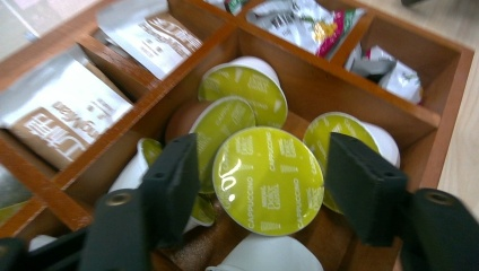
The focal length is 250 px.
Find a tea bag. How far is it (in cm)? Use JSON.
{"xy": [60, 106], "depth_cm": 12.6}
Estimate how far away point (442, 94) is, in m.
0.14
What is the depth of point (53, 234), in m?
0.10
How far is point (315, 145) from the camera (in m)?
0.14
